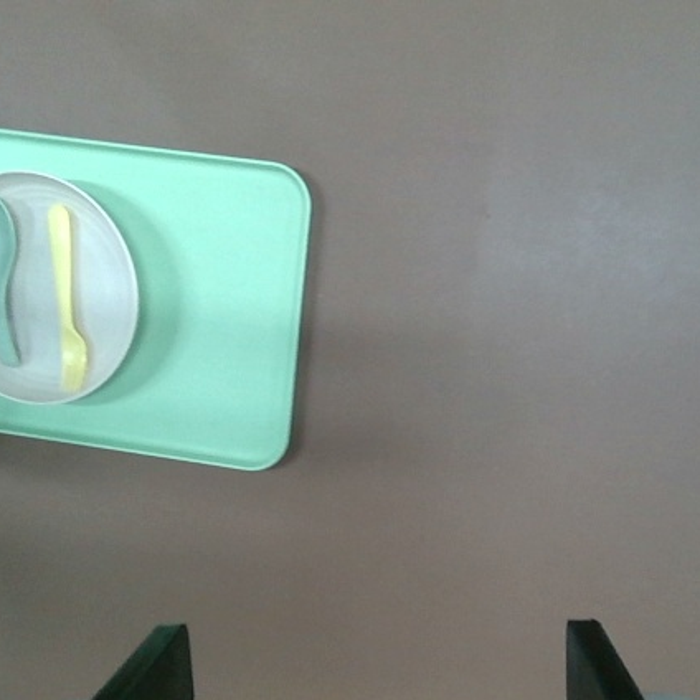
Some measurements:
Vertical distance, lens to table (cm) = 54.7
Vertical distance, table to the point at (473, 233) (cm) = 0.0
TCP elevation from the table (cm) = 39.9
